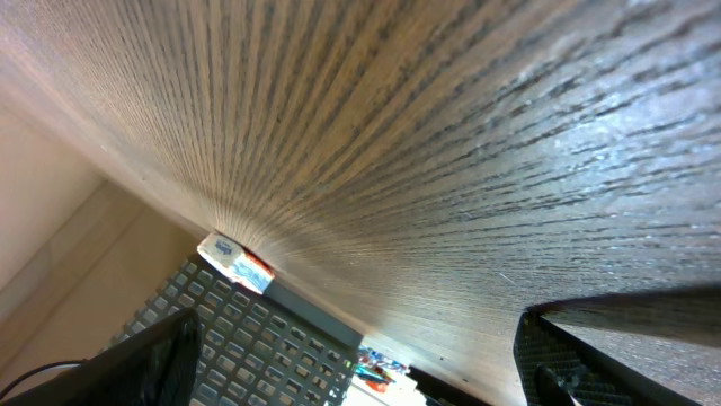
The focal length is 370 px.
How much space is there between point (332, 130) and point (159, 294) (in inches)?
24.53

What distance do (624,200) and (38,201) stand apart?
0.939 m

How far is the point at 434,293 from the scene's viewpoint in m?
0.127

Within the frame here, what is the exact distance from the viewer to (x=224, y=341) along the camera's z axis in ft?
1.856

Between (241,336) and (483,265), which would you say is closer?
(483,265)

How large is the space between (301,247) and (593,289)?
5.49 inches

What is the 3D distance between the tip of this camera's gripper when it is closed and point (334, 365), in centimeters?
55.6

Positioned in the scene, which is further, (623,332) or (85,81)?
(85,81)

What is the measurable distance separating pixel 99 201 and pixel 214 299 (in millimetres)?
509

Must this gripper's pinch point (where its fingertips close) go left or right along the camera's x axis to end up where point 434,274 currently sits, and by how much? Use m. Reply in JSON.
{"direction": "right", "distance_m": 0.023}

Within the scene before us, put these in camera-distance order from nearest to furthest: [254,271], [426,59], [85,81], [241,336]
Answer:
[426,59] < [85,81] < [254,271] < [241,336]

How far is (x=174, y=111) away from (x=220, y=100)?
3.3 cm

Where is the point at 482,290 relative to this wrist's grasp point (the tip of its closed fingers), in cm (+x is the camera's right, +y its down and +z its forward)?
(3.3, -1.2, 0.1)

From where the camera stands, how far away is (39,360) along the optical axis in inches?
31.22

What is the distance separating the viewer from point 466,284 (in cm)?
9.9

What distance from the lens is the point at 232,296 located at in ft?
1.944

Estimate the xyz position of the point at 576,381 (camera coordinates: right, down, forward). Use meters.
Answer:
(0.041, 0.034, 0.068)

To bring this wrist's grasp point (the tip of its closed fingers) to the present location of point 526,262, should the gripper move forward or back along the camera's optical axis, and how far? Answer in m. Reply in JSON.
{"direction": "back", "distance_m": 0.027}

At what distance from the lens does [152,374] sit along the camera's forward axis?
7.3 centimetres

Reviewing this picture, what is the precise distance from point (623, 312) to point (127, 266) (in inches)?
40.39

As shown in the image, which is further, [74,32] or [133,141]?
[133,141]

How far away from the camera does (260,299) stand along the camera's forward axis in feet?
1.979

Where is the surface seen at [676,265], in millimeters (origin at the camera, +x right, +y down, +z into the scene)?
(41, 8, 46)

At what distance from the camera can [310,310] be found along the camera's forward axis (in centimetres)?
61.8

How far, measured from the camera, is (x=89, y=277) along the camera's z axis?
852 mm

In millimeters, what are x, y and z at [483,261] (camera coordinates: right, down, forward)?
(27, 13, 78)

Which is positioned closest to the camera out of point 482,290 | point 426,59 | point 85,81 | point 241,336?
point 426,59
